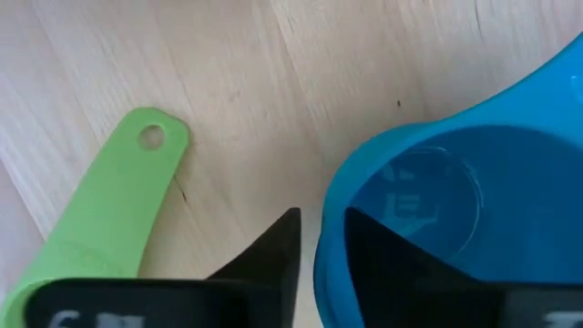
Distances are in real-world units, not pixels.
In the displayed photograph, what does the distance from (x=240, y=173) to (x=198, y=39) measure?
2.40 inches

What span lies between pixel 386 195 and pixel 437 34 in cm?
7.0

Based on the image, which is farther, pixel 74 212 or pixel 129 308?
pixel 74 212

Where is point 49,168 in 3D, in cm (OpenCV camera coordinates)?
(-11.7, 0.0, 13.9)

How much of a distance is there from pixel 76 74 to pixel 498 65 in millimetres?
184

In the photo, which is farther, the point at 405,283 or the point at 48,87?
the point at 48,87

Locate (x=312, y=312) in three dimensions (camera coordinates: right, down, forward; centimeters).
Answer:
(0.9, 7.2, 14.4)

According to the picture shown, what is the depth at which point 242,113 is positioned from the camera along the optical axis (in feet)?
0.429

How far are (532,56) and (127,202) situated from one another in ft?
0.586

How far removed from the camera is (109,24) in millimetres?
127

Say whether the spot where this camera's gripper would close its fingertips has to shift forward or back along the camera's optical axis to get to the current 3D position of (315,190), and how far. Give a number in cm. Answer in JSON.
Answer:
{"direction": "forward", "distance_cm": 2.5}

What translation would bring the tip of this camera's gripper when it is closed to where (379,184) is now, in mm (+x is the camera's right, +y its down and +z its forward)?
(26, -12, 15)

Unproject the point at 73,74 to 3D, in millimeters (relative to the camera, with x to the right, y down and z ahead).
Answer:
(-100, -42, 132)

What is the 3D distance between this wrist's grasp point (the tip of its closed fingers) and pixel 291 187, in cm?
2.9

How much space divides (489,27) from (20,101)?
20.9 centimetres

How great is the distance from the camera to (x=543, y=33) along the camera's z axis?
0.390 ft

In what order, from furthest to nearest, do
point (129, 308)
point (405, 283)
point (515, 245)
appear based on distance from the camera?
point (515, 245) > point (405, 283) > point (129, 308)

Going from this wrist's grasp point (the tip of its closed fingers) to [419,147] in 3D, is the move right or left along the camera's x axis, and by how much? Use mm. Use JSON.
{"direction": "right", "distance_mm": 41}

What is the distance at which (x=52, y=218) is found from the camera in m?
0.143

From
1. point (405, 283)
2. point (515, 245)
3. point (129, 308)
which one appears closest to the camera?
point (129, 308)

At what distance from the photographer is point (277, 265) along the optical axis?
0.209 ft

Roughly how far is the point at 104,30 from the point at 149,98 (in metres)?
0.035

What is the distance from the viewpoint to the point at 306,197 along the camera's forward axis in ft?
0.443

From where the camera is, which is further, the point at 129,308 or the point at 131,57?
the point at 131,57

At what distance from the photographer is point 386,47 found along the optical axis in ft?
0.404

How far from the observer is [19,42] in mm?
130

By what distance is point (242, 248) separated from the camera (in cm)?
14.1
